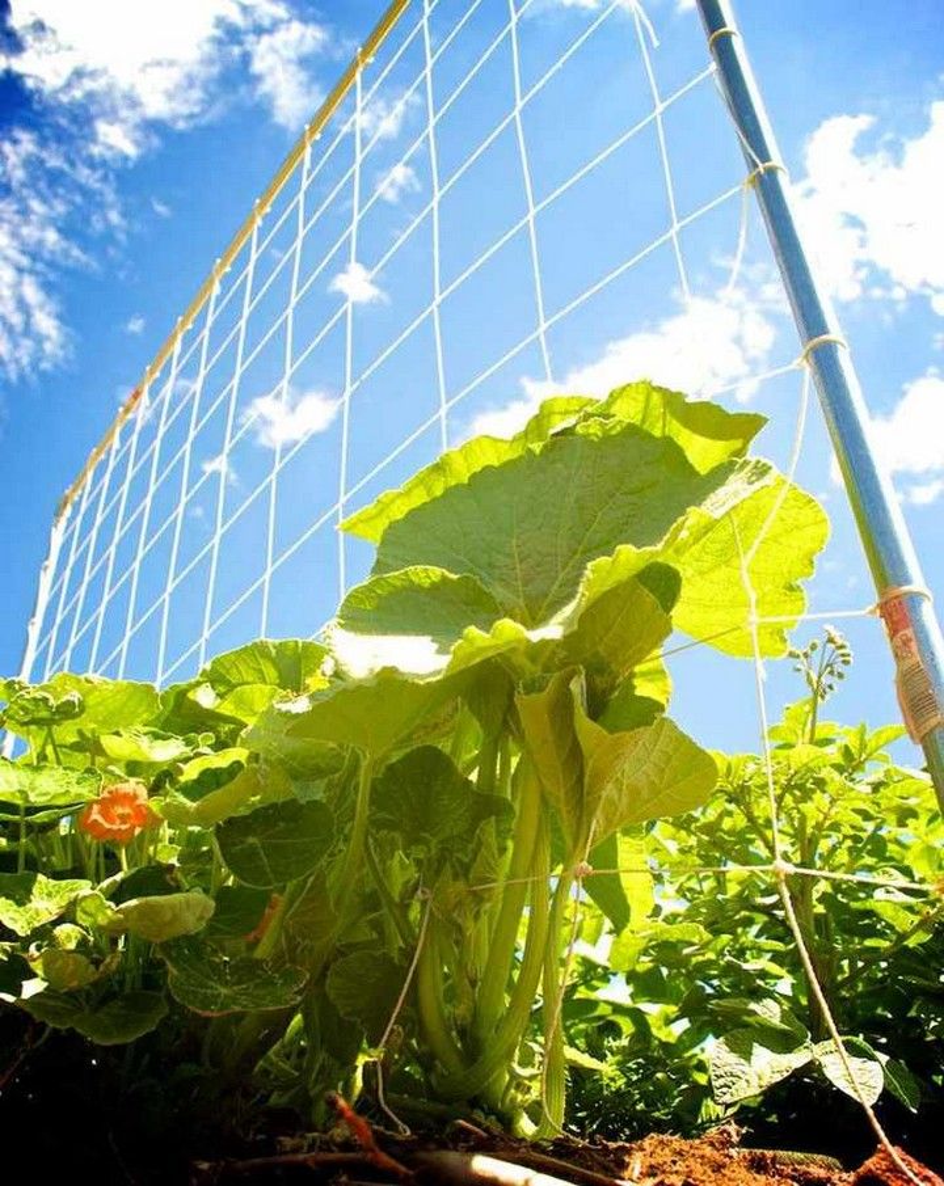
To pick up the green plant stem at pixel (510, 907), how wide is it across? Somewhere near 1.5 cm.
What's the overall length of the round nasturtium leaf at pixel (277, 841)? That's around 7.2 cm.
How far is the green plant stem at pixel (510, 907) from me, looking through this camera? The depth is 103.4 cm.
